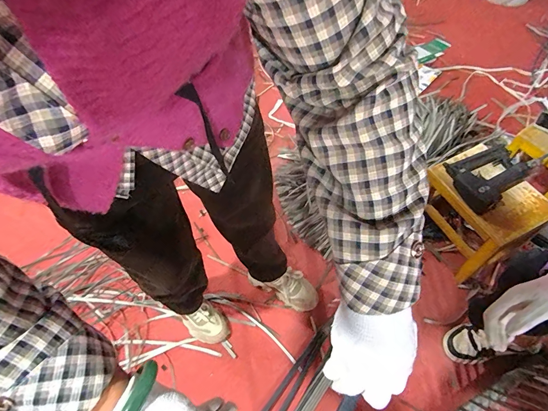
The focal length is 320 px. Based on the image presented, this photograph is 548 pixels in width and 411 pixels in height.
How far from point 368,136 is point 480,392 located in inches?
34.70

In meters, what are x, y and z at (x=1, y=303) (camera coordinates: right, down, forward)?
(-0.207, 0.075, 0.263)

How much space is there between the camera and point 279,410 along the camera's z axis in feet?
2.684

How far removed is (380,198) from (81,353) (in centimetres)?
27.1

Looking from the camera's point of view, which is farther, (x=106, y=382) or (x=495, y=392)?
(x=495, y=392)

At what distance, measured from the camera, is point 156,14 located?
170mm

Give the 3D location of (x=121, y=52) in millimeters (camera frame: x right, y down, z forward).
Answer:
(-81, -82, 179)

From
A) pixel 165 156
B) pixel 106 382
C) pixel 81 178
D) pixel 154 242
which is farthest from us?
pixel 154 242

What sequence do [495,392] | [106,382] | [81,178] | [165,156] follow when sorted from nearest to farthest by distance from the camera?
[106,382] → [81,178] → [165,156] → [495,392]

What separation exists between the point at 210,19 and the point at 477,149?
3.072 feet

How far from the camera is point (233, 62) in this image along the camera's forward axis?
363 mm

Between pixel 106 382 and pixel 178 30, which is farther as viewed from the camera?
pixel 106 382

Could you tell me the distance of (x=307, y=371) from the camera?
0.876 m

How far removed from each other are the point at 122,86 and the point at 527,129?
3.529ft

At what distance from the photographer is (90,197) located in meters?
0.386

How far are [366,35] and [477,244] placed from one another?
1028 millimetres

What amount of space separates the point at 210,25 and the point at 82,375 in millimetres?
277

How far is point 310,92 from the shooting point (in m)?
0.253

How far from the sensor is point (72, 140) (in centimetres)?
20.7

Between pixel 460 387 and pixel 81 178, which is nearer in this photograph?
pixel 81 178

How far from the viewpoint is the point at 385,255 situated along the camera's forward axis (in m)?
0.244

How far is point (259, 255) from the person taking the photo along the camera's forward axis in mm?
784

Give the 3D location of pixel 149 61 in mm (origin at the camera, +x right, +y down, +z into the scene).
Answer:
(-73, -85, 196)
